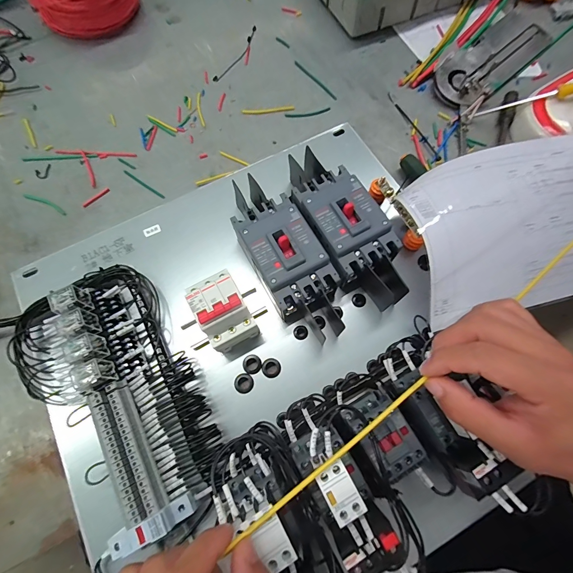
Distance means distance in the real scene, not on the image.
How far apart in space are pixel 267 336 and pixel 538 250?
0.343m

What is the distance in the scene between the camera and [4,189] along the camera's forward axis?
49.6cm

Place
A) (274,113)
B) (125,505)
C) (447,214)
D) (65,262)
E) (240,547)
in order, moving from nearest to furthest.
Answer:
(240,547) → (125,505) → (447,214) → (65,262) → (274,113)

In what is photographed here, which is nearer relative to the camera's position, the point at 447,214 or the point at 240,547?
the point at 240,547

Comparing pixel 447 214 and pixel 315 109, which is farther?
pixel 315 109

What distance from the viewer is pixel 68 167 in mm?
508

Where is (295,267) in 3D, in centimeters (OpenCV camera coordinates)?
(1.0, -2.1, 35.3)

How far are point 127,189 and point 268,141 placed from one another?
230 mm

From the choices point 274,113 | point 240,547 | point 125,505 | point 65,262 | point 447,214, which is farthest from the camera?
point 274,113

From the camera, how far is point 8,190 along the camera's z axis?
0.495 meters

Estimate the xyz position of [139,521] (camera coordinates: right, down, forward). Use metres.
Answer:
(-0.134, 0.214, 0.291)

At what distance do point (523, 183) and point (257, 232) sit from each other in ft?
1.066

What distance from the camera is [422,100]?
533 mm

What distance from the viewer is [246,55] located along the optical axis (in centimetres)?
58.1

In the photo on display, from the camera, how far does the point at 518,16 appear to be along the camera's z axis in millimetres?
582

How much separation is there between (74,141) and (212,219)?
29.1 cm

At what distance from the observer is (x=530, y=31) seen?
0.568m

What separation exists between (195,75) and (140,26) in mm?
189

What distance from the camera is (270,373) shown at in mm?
379

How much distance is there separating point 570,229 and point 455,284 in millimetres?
177

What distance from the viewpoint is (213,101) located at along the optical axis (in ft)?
1.798

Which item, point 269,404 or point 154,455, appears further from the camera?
point 269,404

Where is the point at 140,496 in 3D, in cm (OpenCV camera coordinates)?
(-13.6, 19.6, 29.9)
